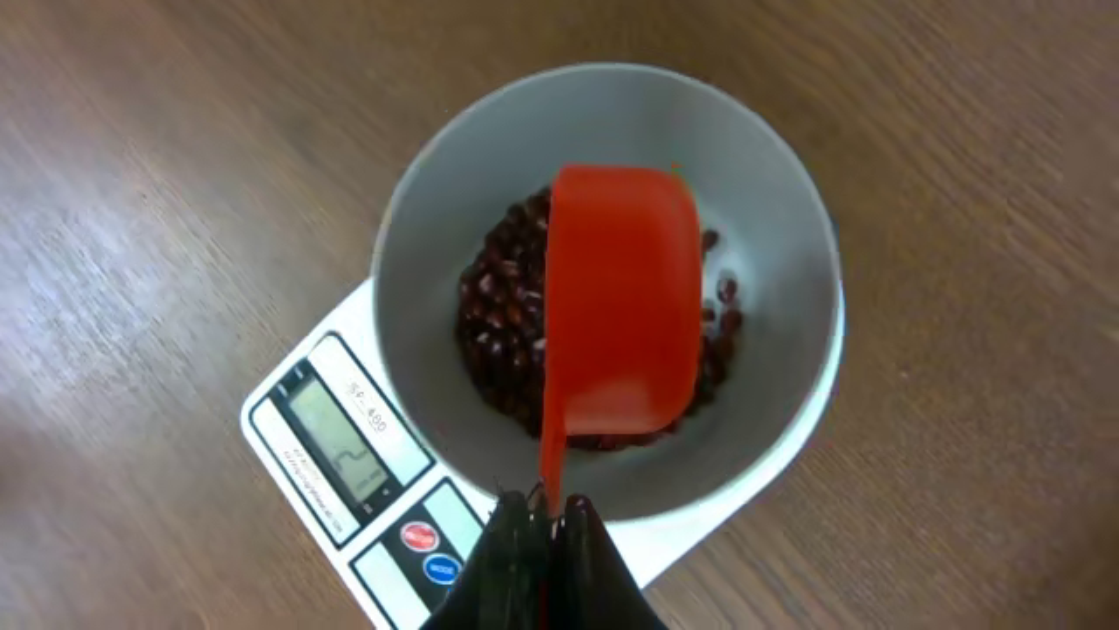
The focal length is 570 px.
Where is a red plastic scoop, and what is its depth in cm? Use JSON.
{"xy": [623, 289], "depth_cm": 10.6}
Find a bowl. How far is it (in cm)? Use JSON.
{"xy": [632, 114], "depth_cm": 16.4}
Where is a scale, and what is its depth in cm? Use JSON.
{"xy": [394, 515], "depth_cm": 21.5}
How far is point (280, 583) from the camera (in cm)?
23.7
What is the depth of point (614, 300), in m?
0.106
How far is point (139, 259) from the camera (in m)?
0.268
